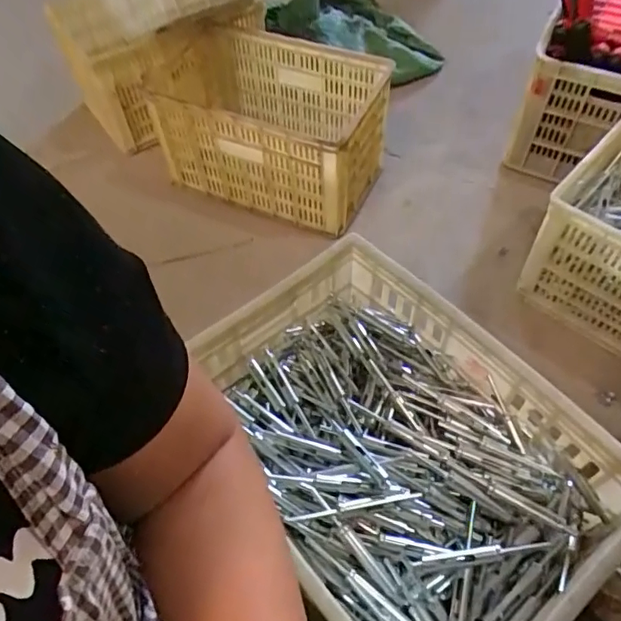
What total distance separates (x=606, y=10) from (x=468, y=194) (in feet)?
1.424

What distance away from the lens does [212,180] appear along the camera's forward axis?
117.9cm

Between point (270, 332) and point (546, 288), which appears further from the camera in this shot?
point (546, 288)

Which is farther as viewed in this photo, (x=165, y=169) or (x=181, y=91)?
(x=165, y=169)

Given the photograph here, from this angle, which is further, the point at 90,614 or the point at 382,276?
the point at 382,276

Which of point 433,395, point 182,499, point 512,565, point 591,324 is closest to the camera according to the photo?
point 182,499

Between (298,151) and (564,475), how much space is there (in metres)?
0.677

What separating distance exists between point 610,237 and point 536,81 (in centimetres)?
48.4

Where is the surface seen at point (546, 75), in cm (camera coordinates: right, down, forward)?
(47.6, -47.5, 110.0)

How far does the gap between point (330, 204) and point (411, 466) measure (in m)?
0.593

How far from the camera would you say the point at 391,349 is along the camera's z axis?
0.783 meters

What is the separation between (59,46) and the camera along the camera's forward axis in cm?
116.7

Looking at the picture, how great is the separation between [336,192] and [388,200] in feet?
1.103

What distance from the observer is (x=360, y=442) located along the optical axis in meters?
0.697

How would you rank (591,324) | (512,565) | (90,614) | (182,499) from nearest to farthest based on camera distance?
(90,614) → (182,499) → (512,565) → (591,324)

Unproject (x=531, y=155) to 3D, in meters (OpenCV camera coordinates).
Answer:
(0.498, -0.349, 1.226)

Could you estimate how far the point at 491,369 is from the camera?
0.707 metres

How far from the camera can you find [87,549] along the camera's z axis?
0.642 feet

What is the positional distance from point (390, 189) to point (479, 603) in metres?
0.985

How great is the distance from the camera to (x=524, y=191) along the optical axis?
1.207 metres

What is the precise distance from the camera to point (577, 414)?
2.045 ft

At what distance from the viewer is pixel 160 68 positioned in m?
1.090

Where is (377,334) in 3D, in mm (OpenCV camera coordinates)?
(97, 35, 787)
